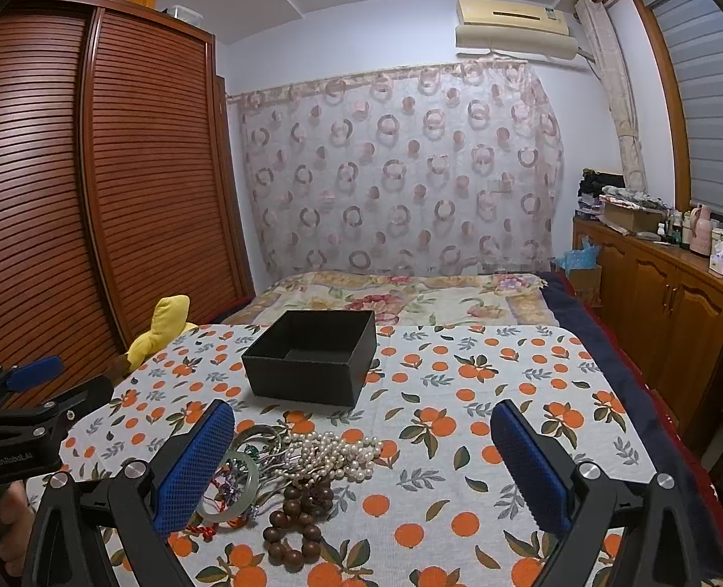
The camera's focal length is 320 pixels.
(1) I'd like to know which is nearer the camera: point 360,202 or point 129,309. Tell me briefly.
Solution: In the depth comparison of point 360,202 and point 129,309, the closer one is point 129,309.
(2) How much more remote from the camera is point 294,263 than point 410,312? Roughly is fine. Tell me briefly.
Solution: Seen from the camera, point 294,263 lies further off than point 410,312 by about 1.2 m.
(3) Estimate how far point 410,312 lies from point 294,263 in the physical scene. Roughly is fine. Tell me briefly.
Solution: The estimated distance from point 410,312 to point 294,263 is 1.5 m.
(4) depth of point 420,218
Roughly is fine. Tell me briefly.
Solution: In camera coordinates, point 420,218 has a depth of 2.1 m.
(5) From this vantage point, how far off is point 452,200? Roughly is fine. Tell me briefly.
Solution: The estimated depth of point 452,200 from the camera is 2.1 m.
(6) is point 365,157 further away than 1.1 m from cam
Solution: Yes.
